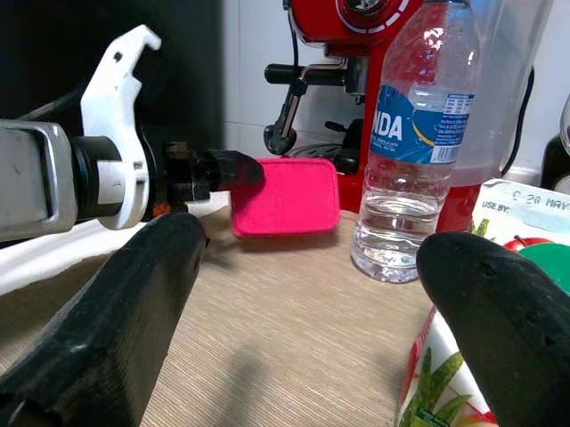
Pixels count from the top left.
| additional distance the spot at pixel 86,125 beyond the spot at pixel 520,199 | 9.3 cm. |
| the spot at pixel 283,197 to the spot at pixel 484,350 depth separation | 23.2 cm. |
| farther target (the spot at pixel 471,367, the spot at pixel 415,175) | The spot at pixel 415,175. |
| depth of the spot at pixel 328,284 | 27.3 cm. |
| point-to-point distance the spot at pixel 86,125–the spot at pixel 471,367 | 24.0 cm. |
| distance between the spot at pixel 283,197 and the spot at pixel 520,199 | 19.5 cm. |
